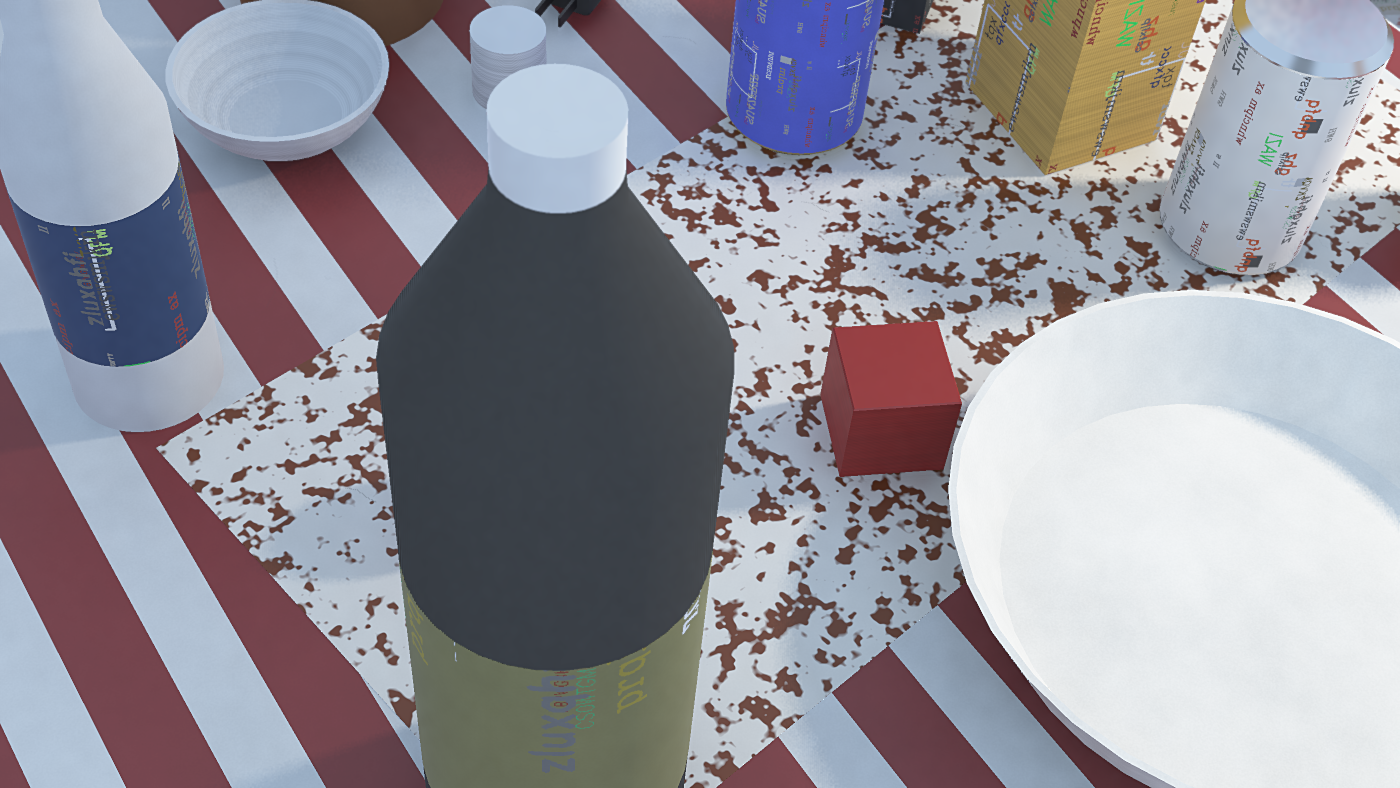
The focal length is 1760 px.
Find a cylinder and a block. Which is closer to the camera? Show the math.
Cylinder: at (504, 46), depth ≈ 81.0 cm
Block: at (889, 398), depth ≈ 68.1 cm
Depths: 68.1 < 81.0
Closer: block
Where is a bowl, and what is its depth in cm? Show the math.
Position in the image: (278, 77)
Opposite edges: (166, 80), (386, 80)
Size in pixels = 386 − 166 = 220 px
True size ≈ 9.7 cm
Depth = focal length × true size / size in pixels = 1760 × 9.7 / 220 = 77.6 cm
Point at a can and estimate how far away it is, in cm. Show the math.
Position in the image: (1272, 129)
Opposite edges: (1198, 100), (1344, 154)
Size in pixels = √((1344 − 1198)² + (154 − 100)²) = 156 px
True size ≈ 6.4 cm
Depth = focal length × true size / size in pixels = 1760 × 6.4 / 156 = 72.2 cm
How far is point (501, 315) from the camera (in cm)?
39.2
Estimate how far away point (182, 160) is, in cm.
80.1
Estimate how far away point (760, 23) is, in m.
0.78
